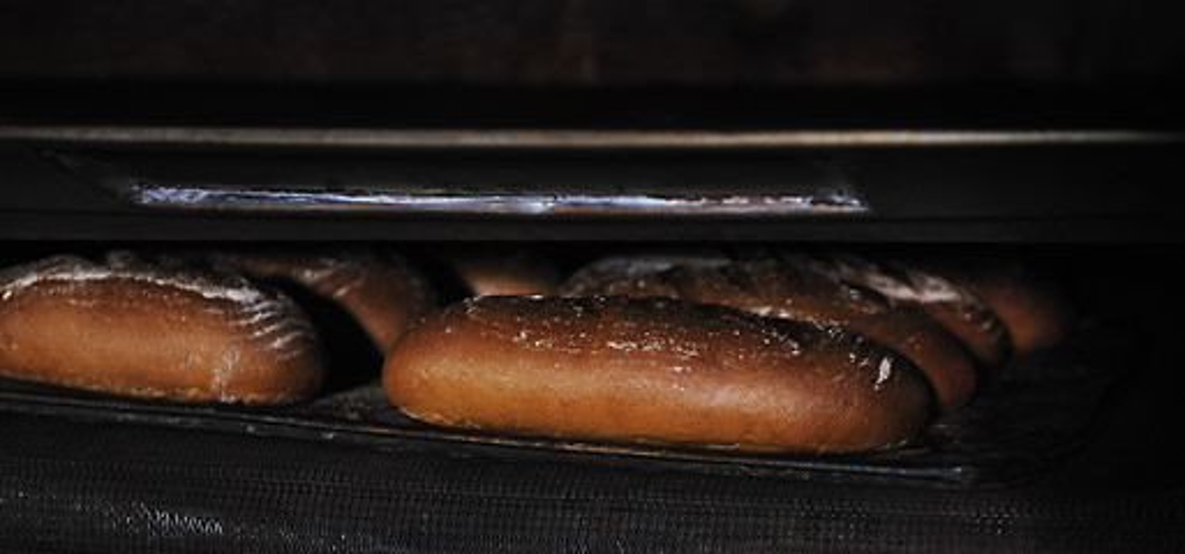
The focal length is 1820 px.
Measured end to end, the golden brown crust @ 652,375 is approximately 0.290 m.
